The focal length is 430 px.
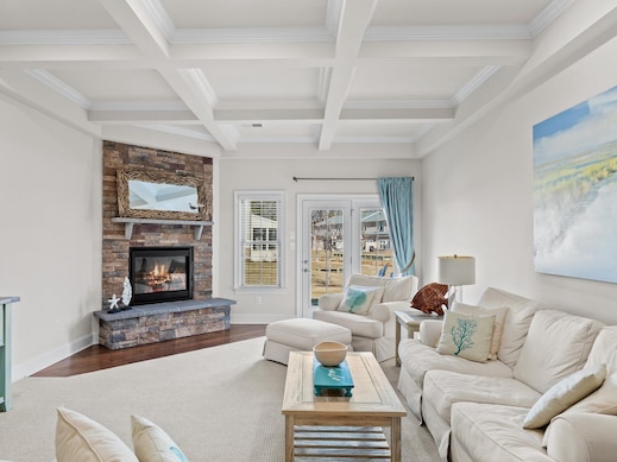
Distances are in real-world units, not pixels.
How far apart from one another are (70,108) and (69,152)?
51cm

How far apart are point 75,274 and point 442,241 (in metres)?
4.61

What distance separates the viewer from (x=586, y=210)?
2858mm

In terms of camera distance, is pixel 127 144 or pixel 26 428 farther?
pixel 127 144

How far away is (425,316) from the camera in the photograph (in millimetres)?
4239

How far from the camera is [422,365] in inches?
122

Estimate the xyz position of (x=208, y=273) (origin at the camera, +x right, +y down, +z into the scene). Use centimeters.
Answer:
(-153, 65, 651)

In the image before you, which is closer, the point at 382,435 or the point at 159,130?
the point at 382,435

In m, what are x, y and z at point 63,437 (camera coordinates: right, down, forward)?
(-0.64, 0.54, 1.10)

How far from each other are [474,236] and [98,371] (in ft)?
13.6

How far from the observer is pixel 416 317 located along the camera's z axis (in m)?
4.21

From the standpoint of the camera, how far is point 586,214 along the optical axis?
9.37 feet

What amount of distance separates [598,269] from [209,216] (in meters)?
5.03

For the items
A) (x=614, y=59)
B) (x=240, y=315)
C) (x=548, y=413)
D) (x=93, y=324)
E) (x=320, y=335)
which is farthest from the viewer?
(x=240, y=315)

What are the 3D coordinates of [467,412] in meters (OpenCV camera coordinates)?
(0.82, 0.94, 2.25)

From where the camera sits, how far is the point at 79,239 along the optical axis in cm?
495

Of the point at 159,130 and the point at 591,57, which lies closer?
the point at 591,57

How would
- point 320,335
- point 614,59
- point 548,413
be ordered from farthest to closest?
point 320,335
point 614,59
point 548,413

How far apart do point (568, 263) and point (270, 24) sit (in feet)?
8.83

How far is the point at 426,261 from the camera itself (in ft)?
21.9

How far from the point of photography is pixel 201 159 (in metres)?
6.47

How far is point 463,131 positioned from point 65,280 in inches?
191

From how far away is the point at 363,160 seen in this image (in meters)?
6.81
